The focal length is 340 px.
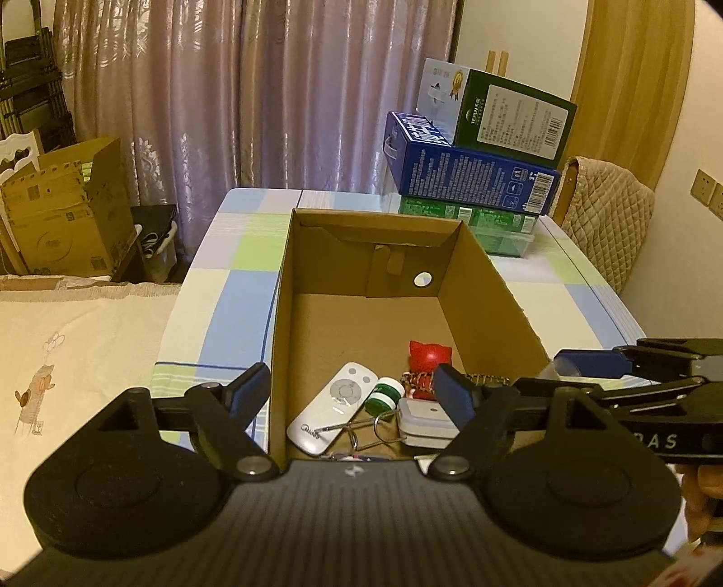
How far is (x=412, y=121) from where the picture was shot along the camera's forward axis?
563 millimetres

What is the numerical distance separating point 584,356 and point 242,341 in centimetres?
35.0

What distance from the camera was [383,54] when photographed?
1.156 metres

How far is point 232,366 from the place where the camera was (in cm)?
35.3

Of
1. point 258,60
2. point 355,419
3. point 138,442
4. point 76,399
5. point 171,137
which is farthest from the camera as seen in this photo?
point 171,137

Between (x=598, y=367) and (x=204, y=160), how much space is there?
1.623 m

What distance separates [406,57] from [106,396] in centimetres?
155.3

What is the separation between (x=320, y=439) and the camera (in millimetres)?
286

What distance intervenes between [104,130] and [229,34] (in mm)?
761

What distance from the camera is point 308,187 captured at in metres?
1.535

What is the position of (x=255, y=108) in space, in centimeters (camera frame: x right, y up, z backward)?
(-40.8, 73.6, -121.0)

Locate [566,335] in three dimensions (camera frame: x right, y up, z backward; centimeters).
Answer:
(33.5, -7.7, -45.2)

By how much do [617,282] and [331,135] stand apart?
50.33 inches

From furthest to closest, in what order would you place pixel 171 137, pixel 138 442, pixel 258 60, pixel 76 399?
1. pixel 171 137
2. pixel 258 60
3. pixel 76 399
4. pixel 138 442

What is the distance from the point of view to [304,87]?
4.106ft

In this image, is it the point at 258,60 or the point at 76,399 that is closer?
the point at 76,399

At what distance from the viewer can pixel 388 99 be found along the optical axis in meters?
1.292

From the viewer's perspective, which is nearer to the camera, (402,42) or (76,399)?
(76,399)

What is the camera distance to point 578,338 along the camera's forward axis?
447mm

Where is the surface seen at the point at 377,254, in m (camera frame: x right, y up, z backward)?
(0.030, 0.040, -0.419)

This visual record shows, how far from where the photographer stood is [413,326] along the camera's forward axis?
433 millimetres

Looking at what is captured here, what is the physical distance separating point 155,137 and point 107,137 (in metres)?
0.520
